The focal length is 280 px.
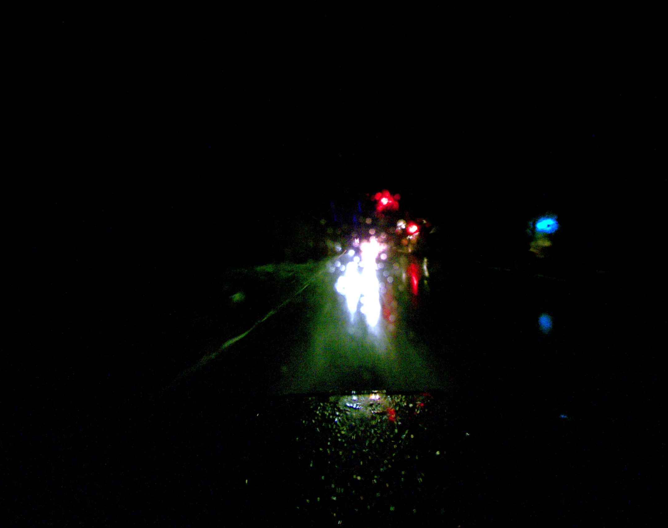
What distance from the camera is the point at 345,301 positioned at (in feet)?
27.5

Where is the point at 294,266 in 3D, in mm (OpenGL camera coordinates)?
(-3039, -179, -21852)

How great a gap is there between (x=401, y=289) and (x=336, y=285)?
2802 mm

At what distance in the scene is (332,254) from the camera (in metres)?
31.4

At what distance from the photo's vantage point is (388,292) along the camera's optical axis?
9466mm

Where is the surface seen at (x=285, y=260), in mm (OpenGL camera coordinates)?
(-4226, 327, -25101)

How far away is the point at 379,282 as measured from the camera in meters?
12.0

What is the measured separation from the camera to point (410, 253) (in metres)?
31.9

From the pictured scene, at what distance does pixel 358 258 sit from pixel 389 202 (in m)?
13.8

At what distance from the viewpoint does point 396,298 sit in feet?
27.7

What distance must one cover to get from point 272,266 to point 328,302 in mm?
14143

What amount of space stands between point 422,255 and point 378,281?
16873mm

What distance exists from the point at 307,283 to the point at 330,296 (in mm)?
3210

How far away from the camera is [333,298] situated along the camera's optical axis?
902 cm

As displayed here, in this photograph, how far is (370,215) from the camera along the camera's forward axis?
50.4 m

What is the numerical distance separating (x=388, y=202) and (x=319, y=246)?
10.7 m

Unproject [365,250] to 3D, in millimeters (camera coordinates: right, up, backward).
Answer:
(2767, 1174, -24926)

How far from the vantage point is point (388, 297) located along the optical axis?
28.3 feet
